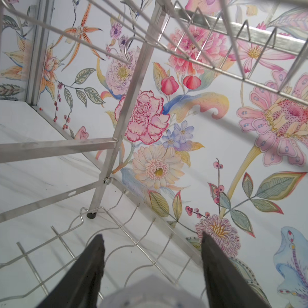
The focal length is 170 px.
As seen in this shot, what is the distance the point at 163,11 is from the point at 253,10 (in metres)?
0.196

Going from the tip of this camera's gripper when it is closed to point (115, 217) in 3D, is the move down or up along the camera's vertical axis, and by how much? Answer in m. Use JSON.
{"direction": "down", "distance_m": 0.069}

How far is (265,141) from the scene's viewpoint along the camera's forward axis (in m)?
0.320

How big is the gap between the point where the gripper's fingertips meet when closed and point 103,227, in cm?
24.4

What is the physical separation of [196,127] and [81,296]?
1.142 feet

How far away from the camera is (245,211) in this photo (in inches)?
13.89

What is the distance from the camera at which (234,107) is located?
0.335 m

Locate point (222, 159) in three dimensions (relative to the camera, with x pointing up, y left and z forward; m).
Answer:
(-0.009, -0.142, 0.360)

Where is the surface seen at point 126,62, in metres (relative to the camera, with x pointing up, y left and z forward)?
(0.222, 0.071, 0.435)

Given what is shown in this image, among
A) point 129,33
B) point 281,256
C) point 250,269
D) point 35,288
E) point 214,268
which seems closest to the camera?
point 214,268

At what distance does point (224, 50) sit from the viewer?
1.071 ft

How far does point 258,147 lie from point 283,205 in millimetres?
106

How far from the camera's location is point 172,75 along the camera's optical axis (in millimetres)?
385

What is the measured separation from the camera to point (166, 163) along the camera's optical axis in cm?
41.9

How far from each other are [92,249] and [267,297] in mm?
423

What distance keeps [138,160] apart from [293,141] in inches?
12.70

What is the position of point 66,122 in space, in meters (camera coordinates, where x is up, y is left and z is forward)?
(0.099, 0.293, 0.570)

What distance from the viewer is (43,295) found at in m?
0.204

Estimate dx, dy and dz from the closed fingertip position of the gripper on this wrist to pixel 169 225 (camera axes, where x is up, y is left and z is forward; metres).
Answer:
(-0.110, -0.039, 0.318)

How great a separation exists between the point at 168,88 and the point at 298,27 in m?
0.238

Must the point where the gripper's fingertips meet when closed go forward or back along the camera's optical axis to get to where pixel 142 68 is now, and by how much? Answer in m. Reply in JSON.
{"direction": "forward", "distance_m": 0.144}

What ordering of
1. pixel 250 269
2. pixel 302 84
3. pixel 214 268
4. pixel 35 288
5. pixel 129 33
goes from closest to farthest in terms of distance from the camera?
pixel 214 268, pixel 35 288, pixel 302 84, pixel 250 269, pixel 129 33

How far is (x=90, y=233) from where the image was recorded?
0.292 metres

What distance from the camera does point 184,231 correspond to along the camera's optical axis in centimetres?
40.9

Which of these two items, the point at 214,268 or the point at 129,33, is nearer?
the point at 214,268

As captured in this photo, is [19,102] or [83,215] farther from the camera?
[19,102]

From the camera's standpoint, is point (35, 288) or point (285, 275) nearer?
point (35, 288)
